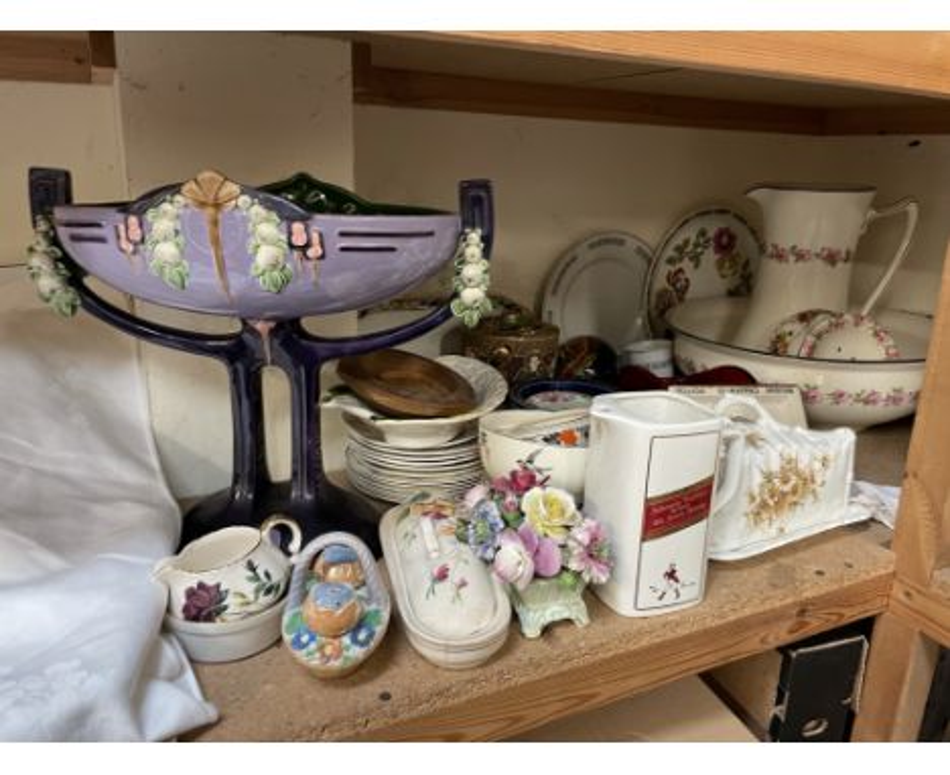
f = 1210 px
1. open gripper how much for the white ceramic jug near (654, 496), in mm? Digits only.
110
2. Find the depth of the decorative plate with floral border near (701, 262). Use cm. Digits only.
152.1
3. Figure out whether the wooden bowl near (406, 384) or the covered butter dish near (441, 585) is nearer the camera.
covered butter dish
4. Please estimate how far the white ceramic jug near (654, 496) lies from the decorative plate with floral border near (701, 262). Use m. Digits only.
0.689
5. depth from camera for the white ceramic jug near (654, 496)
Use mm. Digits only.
892
